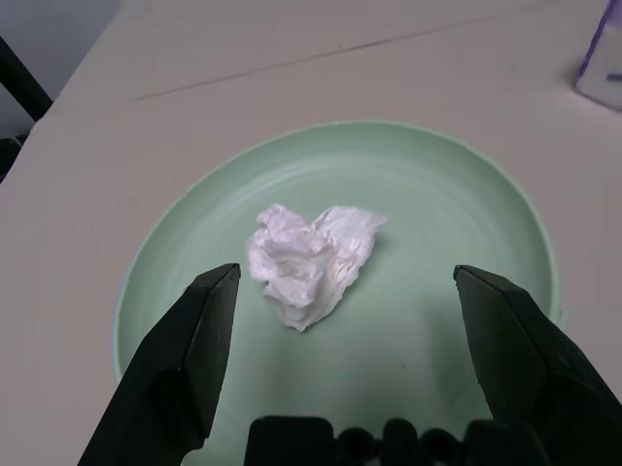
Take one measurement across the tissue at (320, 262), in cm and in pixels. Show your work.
True size ≈ 4.8 cm
Edges: (260, 229), (354, 281)
Apparent size = √((354 − 260)² + (281 − 229)²) = 107 px
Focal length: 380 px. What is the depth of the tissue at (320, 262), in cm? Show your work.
Depth = focal length × true size / apparent size = 380 × 4.8 / 107 = 17.0 cm
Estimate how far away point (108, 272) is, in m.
0.238
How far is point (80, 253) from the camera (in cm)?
25.5
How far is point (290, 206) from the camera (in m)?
0.222
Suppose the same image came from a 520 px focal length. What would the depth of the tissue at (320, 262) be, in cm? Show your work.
Depth = focal length × true size / apparent size = 520 × 4.8 / 107 = 23.3 cm
